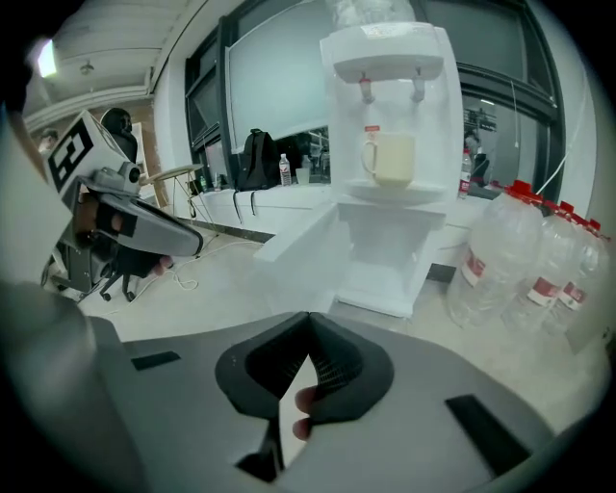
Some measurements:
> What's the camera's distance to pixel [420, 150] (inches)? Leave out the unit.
9.6
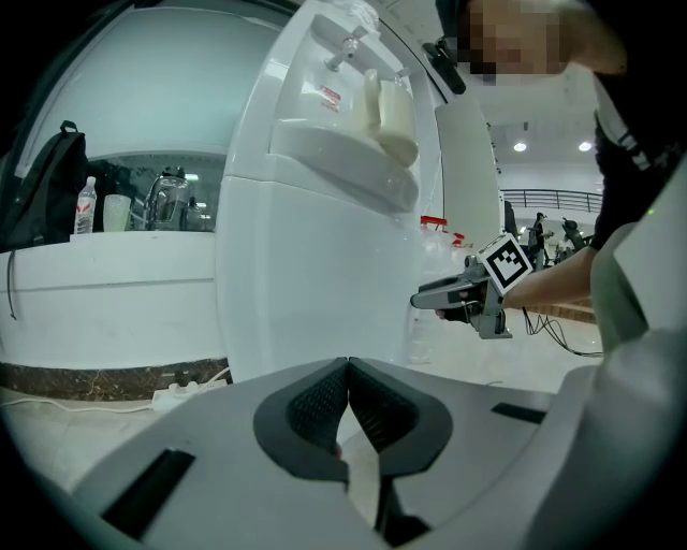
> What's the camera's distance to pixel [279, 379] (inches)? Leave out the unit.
2.9
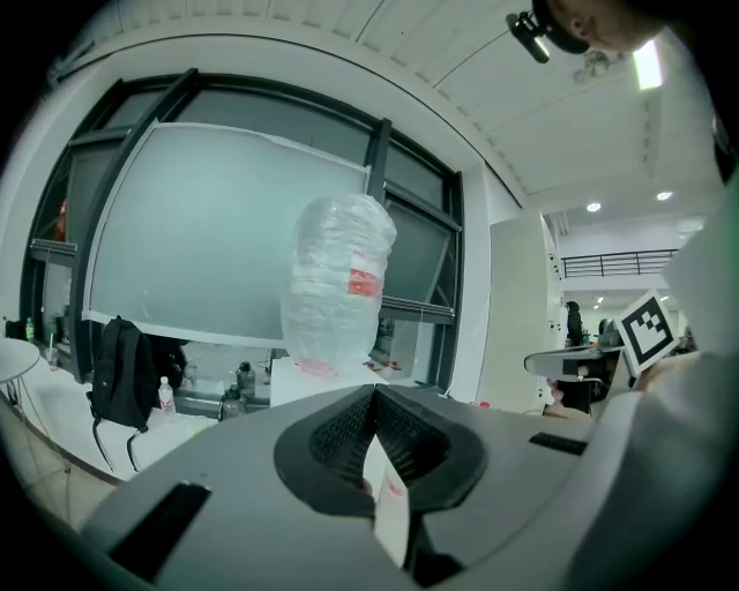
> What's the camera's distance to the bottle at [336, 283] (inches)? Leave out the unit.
14.5
